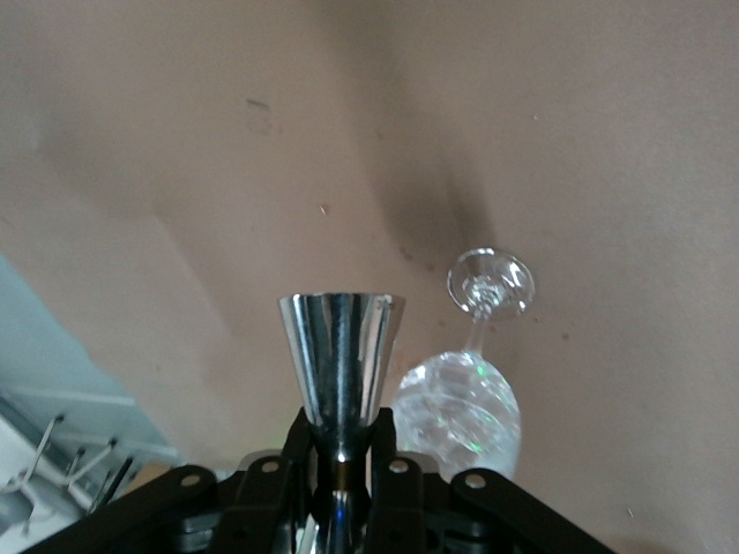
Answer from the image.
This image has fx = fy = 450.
Prompt: Along the viewing direction, how far away is the surface at (716, 421)?
Response: around 36.5cm

Prompt: So is the surface at (562, 413) further from the camera than 80cm, would you say? True or false?
Response: false

Prompt: Estimate the distance from the camera to the surface at (114, 277).
Response: around 54.2cm

Prompt: What's the distance from my viewpoint to the surface at (333, 58)?
Response: around 29.9cm

Prompt: Tell me which of the surface at (594, 111) and the surface at (561, 319) is more distant from the lens.
Response: the surface at (561, 319)

Prompt: Camera-to-surface at (671, 70) range?
Response: around 24.1cm

Prompt: How much is the distance from the surface at (114, 277) to the surface at (562, 413)?
Response: around 52.5cm

Prompt: For the log: distance between the surface at (561, 319) and the surface at (333, 58)?
Response: around 26.0cm

